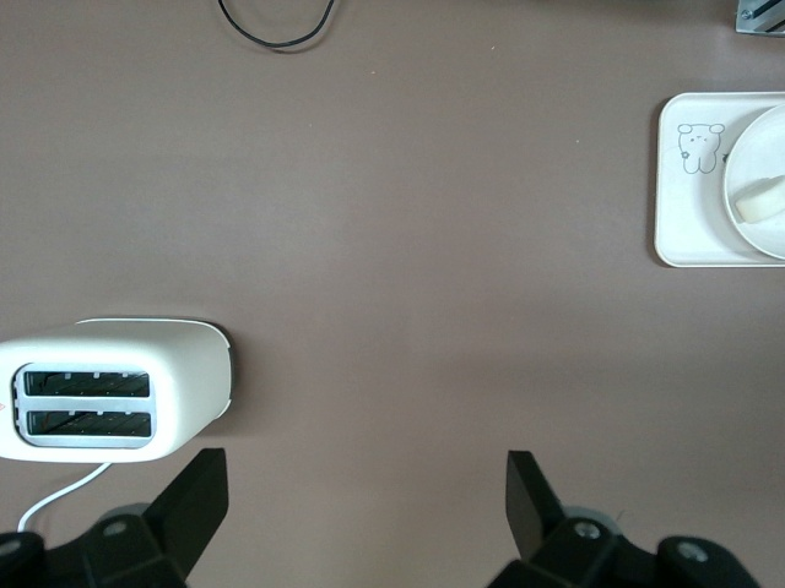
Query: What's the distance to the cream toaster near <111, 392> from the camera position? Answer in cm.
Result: approximately 50.2 cm
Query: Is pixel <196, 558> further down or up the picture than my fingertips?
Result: down
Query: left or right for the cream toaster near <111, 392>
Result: left
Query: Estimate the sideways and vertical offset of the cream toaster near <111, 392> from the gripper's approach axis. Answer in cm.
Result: 29.4 cm left; 6.7 cm down
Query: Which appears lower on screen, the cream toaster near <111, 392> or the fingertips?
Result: the fingertips
